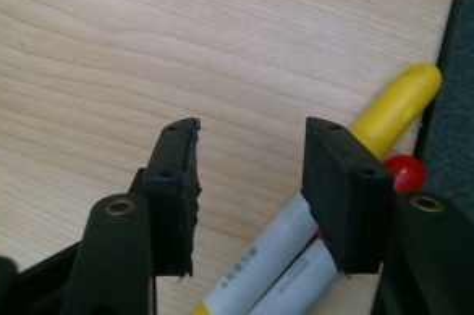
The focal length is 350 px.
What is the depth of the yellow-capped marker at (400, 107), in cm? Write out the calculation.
Actual size ≈ 1.6 cm
Edges: (382, 91), (413, 118)
Size in pixels = sqrt((413 - 382)^2 + (118 - 91)^2) = 41 px
Distance = focal length * actual size / size in pixels = 350 * 1.6 / 41 = 13.7 cm
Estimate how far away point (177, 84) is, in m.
0.158
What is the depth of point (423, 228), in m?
0.062
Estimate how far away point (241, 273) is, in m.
0.126
